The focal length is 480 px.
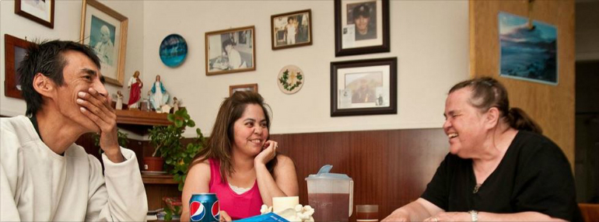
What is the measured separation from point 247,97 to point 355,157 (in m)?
1.33

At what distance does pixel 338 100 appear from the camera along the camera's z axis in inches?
135

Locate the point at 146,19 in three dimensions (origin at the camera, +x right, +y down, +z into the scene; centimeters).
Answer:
(-131, -79, 406)

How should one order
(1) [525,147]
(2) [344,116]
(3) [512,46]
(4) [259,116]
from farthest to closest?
(2) [344,116], (3) [512,46], (4) [259,116], (1) [525,147]

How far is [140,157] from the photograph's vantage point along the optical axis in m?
3.79

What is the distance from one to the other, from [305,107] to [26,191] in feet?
8.11

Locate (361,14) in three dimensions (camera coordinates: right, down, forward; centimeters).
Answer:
(44, -69, 339)

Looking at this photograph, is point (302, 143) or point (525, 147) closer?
point (525, 147)

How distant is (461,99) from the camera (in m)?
1.86

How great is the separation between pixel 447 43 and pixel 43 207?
267 cm

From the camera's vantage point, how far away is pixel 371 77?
3.34 meters

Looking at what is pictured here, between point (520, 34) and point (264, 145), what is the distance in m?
1.77

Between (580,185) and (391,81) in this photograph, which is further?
(580,185)

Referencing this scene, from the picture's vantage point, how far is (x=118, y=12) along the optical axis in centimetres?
368

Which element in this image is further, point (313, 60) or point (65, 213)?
point (313, 60)

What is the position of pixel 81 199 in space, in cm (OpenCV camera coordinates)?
(-62, 25, 134)

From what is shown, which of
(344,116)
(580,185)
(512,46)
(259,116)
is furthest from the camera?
(580,185)

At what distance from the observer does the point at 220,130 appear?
222 cm

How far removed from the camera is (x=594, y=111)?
565 cm

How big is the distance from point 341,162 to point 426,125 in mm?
652

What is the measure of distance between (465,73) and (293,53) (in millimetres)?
1241

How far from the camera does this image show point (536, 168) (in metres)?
1.66

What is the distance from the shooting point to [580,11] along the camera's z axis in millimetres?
4418
